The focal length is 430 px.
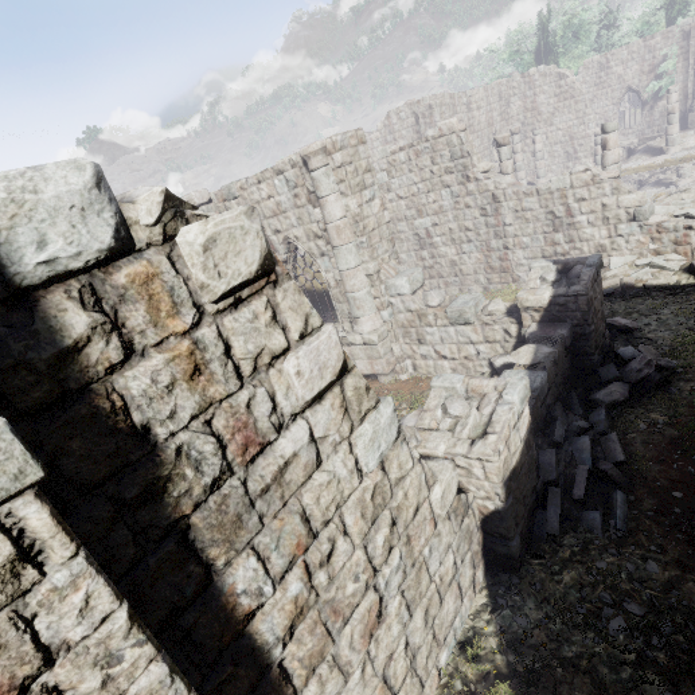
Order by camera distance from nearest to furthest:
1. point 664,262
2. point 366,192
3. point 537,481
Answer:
1. point 537,481
2. point 366,192
3. point 664,262

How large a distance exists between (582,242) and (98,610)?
51.9 ft

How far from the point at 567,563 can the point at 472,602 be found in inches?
55.0

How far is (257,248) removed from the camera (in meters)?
2.77

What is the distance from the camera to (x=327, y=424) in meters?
3.37

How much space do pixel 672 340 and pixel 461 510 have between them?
7.67 metres

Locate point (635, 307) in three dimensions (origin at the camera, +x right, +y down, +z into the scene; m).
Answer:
(7.71, -1.06, 11.93)

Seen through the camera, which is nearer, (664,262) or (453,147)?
(664,262)

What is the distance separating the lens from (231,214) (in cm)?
262

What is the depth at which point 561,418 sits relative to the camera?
7.78 metres

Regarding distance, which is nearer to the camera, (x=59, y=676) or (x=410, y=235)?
(x=59, y=676)

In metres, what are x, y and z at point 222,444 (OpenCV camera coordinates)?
(-0.78, 0.60, 2.60)

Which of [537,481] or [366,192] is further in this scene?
[366,192]

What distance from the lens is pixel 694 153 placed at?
2226 centimetres

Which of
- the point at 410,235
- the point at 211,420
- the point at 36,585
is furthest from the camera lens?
the point at 410,235

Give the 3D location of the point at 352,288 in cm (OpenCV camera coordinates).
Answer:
(12, -154, 1143)

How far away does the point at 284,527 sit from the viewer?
9.87 feet

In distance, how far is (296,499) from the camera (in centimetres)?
310

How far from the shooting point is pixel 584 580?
18.1 feet

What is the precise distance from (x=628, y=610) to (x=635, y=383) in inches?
194

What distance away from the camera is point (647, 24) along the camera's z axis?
35.1 meters

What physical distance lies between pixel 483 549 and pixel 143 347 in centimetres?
547

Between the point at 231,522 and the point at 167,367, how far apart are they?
1.08m
